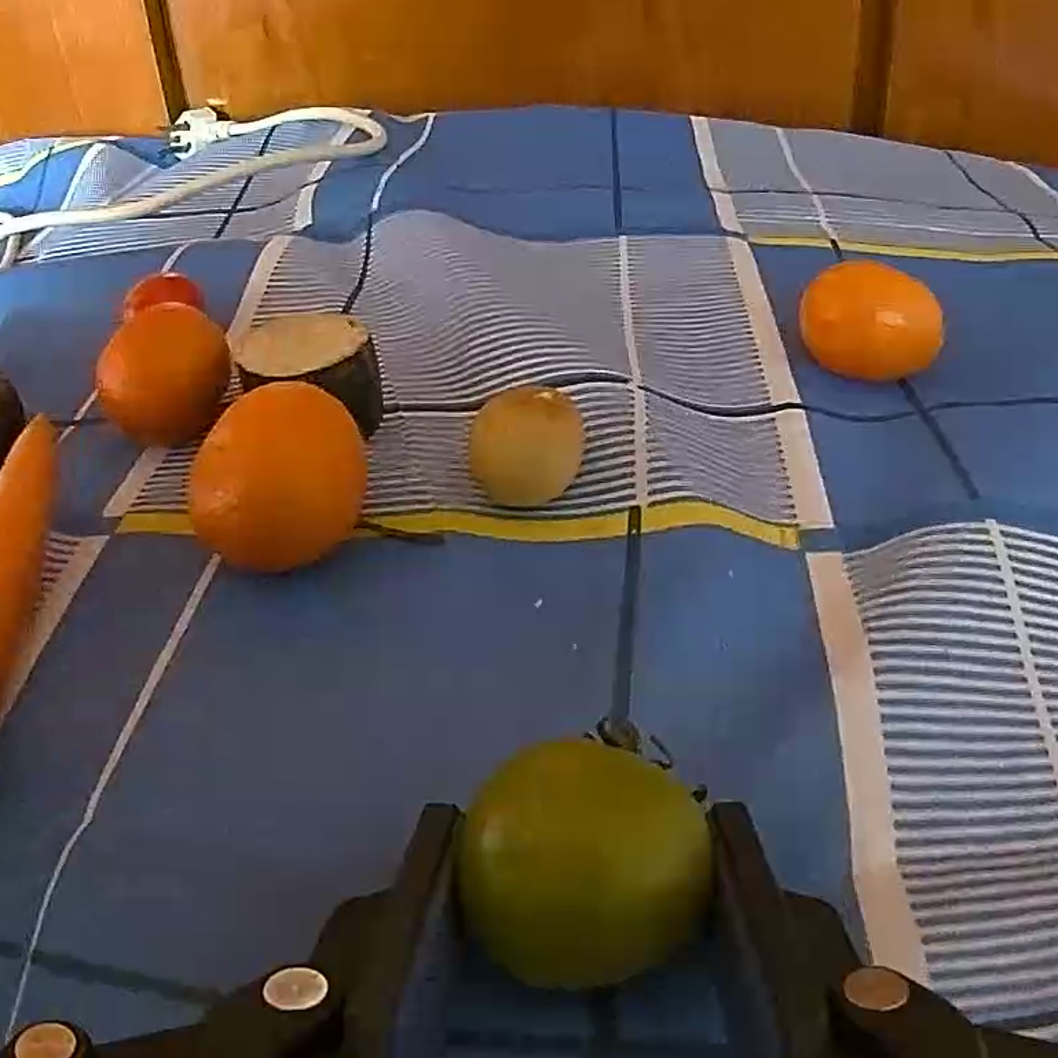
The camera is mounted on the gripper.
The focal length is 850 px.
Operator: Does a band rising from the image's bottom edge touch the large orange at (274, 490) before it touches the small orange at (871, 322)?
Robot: yes
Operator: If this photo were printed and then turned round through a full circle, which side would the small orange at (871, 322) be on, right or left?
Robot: right
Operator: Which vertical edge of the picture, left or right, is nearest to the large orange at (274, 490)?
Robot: left
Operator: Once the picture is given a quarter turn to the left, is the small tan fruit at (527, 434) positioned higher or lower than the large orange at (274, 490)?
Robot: higher
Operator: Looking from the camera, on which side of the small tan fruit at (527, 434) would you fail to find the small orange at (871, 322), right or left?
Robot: left
